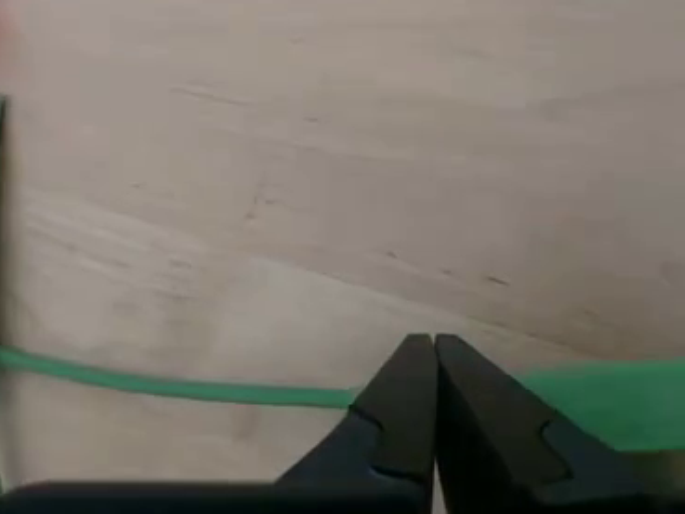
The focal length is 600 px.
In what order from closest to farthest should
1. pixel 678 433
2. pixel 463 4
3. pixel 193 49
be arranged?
pixel 678 433, pixel 463 4, pixel 193 49

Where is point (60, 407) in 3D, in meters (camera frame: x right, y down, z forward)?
(-0.077, 0.041, 0.169)

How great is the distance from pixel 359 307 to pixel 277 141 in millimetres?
45

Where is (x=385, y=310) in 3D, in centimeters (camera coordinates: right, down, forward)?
(1.0, 1.2, 13.6)

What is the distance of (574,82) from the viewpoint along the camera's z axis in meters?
0.12

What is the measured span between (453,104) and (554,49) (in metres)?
0.02

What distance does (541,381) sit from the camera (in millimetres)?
120

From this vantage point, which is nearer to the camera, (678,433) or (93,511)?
(93,511)

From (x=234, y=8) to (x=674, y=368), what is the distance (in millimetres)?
130

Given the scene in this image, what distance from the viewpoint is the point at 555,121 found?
123 mm

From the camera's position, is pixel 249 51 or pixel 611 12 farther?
pixel 249 51

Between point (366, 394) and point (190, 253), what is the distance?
0.296ft

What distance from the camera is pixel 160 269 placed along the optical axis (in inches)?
6.22

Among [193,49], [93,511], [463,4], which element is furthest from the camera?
[193,49]

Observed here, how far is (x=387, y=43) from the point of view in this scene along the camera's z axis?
137mm

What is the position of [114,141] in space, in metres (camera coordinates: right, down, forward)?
(-0.061, -0.031, 0.164)

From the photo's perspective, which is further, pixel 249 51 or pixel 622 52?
pixel 249 51

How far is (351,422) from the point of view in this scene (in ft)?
0.23

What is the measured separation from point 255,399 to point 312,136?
0.07 meters

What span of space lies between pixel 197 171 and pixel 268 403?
0.06 metres

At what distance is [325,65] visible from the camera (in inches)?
5.61

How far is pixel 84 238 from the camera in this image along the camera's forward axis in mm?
167

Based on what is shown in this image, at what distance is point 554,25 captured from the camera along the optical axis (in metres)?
0.12
